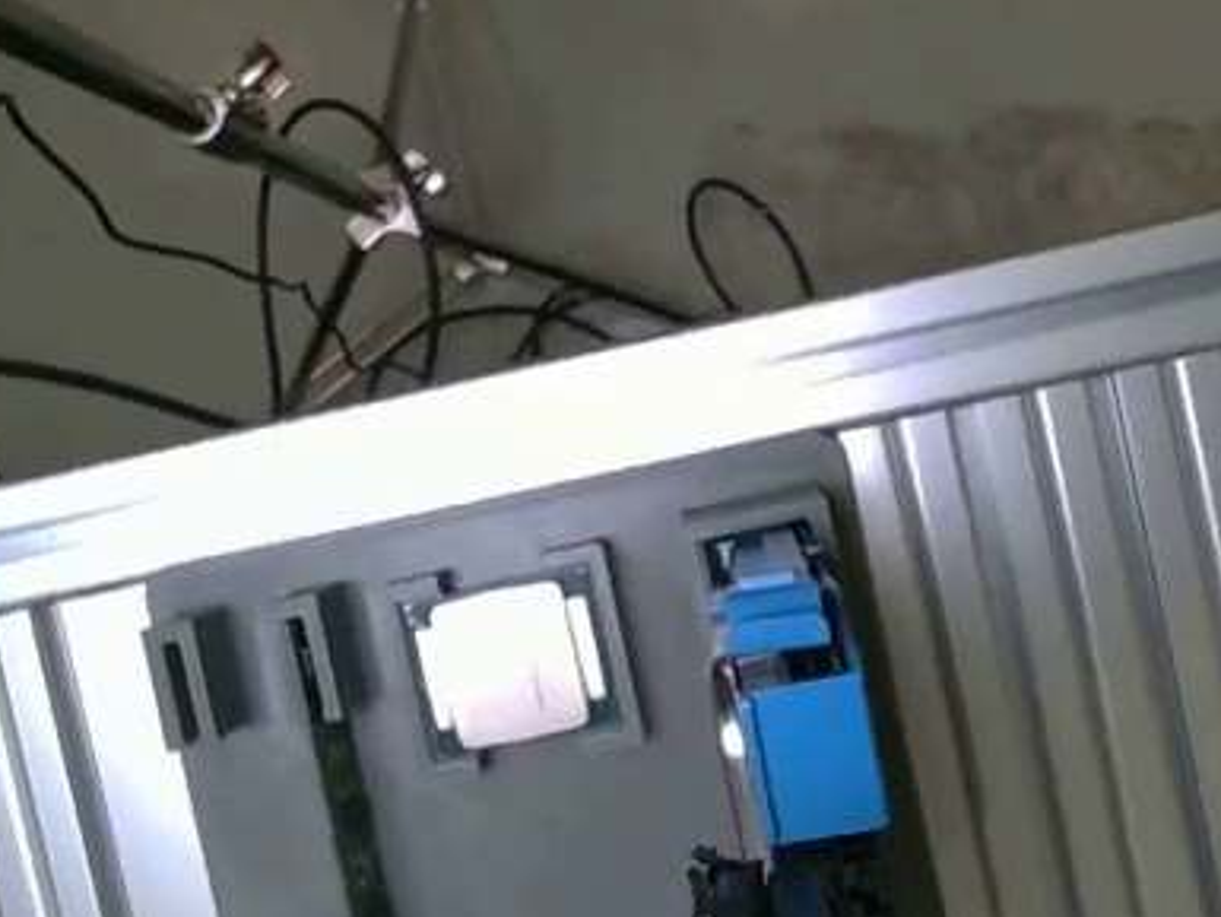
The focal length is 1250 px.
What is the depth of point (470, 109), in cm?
121.0
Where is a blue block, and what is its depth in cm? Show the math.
Pixel: (810, 747)
Edge pixels: (798, 683), (827, 835)
Apparent span = sqrt((827 - 798)^2 + (835 - 683)^2) = 155 px
Actual span: about 2.5 cm
Depth = focal length * actual span / apparent span = 1250 * 2.5 / 155 = 20.2 cm
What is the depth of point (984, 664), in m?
0.359
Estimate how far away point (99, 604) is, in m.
0.372
